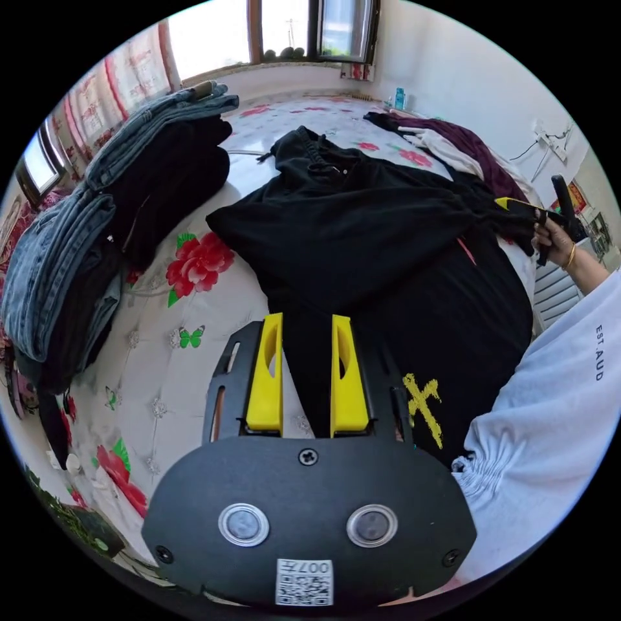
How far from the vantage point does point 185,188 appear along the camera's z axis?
1.064 ft

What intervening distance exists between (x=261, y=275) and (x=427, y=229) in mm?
381

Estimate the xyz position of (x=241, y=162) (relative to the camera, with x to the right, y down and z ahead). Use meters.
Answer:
(-0.254, -0.547, 0.479)

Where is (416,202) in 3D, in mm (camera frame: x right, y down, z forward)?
(272, -296, 376)

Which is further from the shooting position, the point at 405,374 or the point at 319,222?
the point at 319,222

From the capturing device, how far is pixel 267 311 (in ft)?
1.00

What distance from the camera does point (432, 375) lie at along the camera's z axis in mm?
262

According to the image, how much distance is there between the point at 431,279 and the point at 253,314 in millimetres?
348

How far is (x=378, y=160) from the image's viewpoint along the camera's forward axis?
429mm

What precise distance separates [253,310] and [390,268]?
0.26 meters

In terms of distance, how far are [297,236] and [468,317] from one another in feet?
1.25

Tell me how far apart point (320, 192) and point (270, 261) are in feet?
0.77

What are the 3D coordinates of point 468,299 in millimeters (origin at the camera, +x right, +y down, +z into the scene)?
(336, -36, 306)

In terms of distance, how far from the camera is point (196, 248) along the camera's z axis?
1.159ft

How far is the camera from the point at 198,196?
37.3cm

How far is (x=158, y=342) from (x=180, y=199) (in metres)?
0.36

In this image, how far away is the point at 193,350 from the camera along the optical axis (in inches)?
11.21

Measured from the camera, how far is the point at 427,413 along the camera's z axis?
243 millimetres

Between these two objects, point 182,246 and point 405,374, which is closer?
point 405,374

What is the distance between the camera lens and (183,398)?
0.843ft

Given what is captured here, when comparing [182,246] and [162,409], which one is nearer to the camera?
[162,409]
